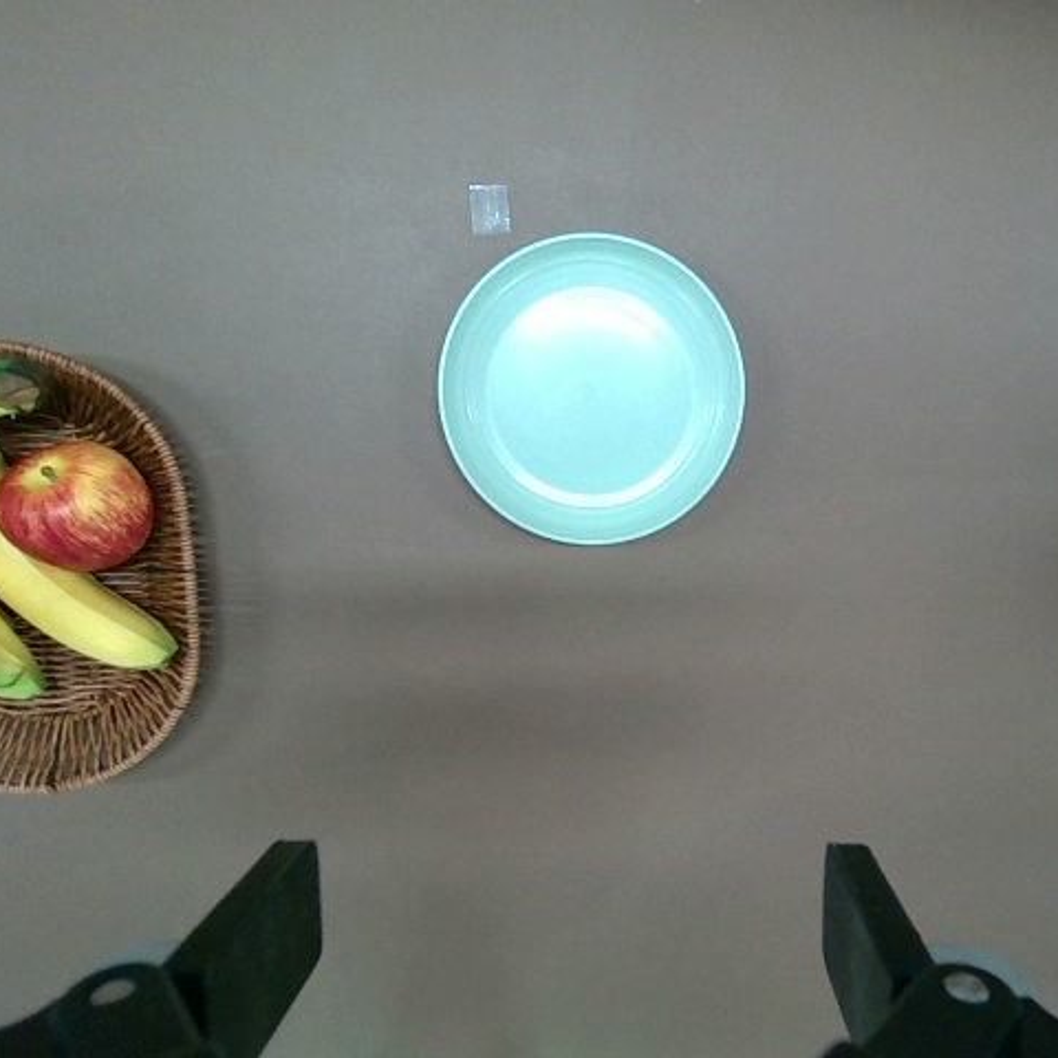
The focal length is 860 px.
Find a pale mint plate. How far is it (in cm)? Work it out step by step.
Pixel: (589, 362)
Opposite edges: (591, 234), (591, 543)
Size in the image = 543 − 234 = 309 px
True size ≈ 19.7 cm
Depth = focal length × true size / size in the image = 860 × 19.7 / 309 = 54.8 cm
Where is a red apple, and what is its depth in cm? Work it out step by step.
Pixel: (76, 508)
Opposite edges: (30, 552), (125, 457)
Size in the image = √((125 − 30)² + (552 − 457)²) = 134 px
True size ≈ 7.3 cm
Depth = focal length × true size / size in the image = 860 × 7.3 / 134 = 46.9 cm
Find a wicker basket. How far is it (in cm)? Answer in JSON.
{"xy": [100, 717], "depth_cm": 55.1}
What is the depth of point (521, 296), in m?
0.55
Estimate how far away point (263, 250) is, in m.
0.53
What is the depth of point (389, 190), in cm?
53.5
